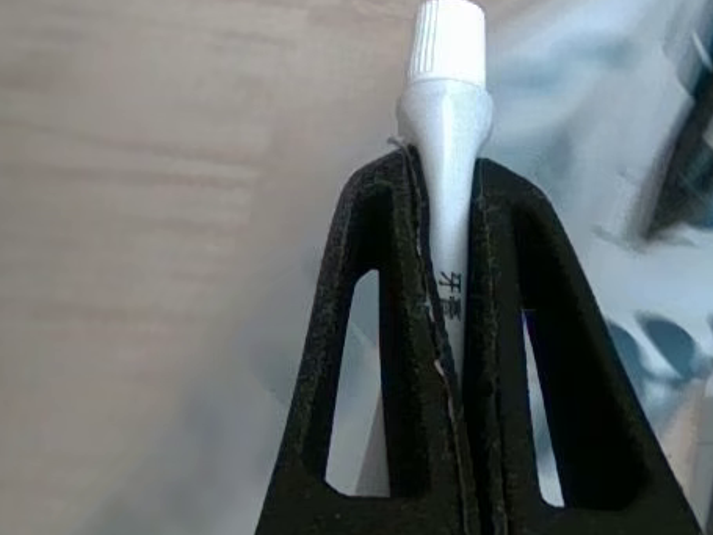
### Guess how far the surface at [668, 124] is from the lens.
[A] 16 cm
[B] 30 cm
[A] 16 cm

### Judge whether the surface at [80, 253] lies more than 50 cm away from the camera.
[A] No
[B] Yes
[A] No

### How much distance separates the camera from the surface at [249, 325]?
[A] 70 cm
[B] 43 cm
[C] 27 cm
[C] 27 cm

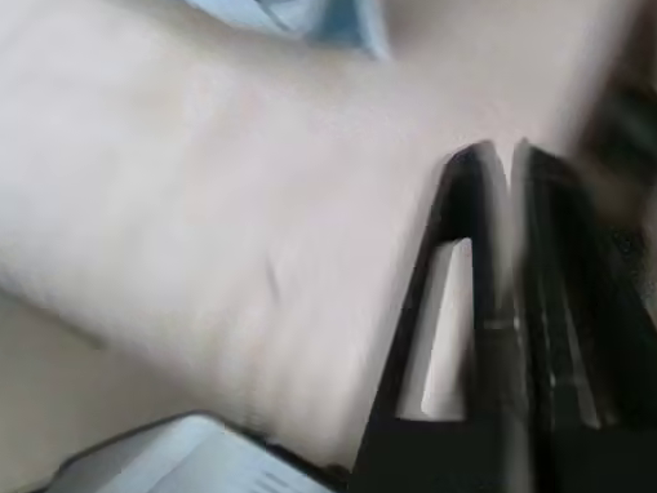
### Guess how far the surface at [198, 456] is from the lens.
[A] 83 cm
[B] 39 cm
[A] 83 cm

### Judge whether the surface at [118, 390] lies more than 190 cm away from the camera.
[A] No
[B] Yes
[A] No

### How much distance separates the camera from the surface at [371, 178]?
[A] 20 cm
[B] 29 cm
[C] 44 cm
[B] 29 cm

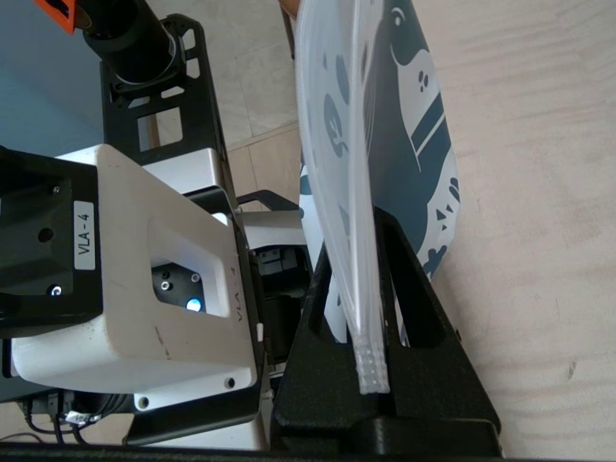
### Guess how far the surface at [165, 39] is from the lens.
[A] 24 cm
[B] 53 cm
[B] 53 cm

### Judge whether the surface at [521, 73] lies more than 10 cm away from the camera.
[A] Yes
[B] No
[A] Yes

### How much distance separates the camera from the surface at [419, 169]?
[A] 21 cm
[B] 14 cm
[B] 14 cm

